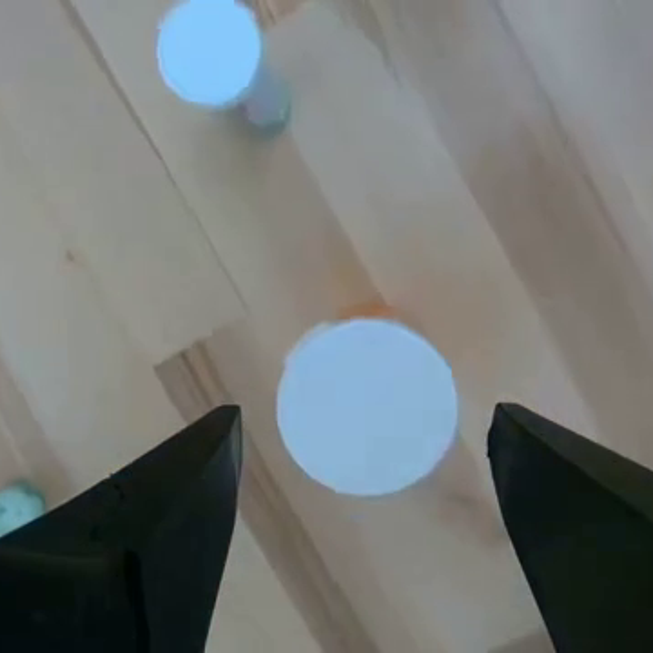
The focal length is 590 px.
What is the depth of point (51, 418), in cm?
22.8
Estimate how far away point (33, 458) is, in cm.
23.1
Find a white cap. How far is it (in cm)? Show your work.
Position in the image: (369, 405)
Endpoints: (278, 408), (458, 408)
Size in the image = 458 - 278 = 180 px
Real size: about 4.3 cm
Distance = focal length * real size / size in the image = 590 * 4.3 / 180 = 14.1 cm
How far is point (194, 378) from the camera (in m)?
0.22
